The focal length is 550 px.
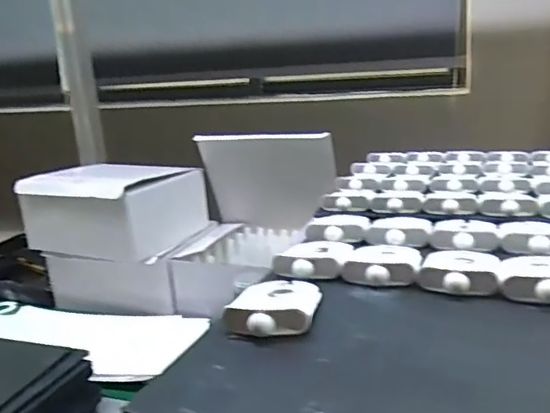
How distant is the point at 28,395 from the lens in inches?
24.71

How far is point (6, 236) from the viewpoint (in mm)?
1294

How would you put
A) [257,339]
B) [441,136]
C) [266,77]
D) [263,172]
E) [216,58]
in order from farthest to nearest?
[441,136]
[266,77]
[216,58]
[263,172]
[257,339]

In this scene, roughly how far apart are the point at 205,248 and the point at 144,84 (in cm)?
47.4

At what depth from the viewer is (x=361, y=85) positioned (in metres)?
1.626

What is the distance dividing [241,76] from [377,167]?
764 millimetres

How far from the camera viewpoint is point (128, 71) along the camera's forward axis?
115.6cm

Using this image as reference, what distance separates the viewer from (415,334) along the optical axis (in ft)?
1.137

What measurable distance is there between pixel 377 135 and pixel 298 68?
14.04 inches

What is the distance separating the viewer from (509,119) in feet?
5.235

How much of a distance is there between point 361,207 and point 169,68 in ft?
2.570

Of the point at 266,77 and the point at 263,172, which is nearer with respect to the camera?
the point at 263,172

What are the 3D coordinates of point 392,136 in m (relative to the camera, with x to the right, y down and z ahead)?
(0.370, -0.221, 1.722)

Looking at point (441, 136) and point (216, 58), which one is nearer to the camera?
point (216, 58)

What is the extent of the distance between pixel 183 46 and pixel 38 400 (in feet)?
2.831

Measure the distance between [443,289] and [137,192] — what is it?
0.549m

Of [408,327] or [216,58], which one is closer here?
[408,327]

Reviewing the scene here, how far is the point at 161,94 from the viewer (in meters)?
1.269

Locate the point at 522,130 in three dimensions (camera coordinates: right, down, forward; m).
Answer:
(0.724, -0.222, 1.589)

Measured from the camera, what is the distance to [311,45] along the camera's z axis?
4.895 ft

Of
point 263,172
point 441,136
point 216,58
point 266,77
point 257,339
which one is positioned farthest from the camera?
point 441,136

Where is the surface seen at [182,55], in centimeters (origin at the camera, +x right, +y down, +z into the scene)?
(-21.3, -34.7, 128.1)

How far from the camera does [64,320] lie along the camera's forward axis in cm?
112.3
